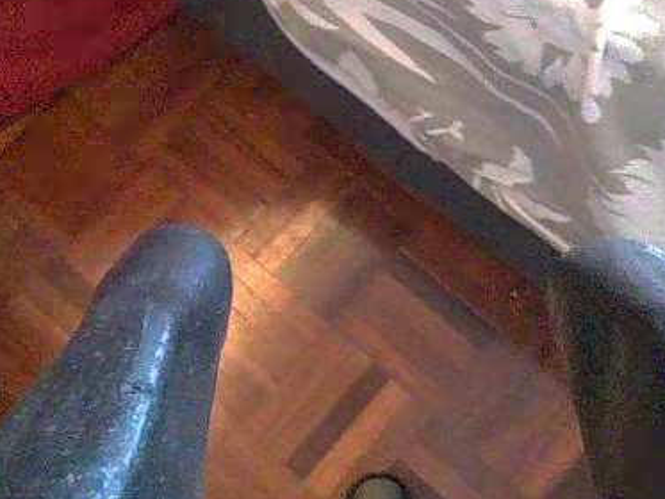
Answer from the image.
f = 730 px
Between the spot at (482,193) and the spot at (24,2), the one that comes first in depth is the spot at (482,193).
Between the spot at (353,49) and the spot at (539,40), the one that comes first in depth is the spot at (539,40).
The estimated depth of the spot at (491,170) from the camera is 48.9 centimeters.
The camera is separated from the spot at (136,216) by 73.5 centimeters.
The spot at (152,139) appears at a camera distance of 74.6 centimeters.
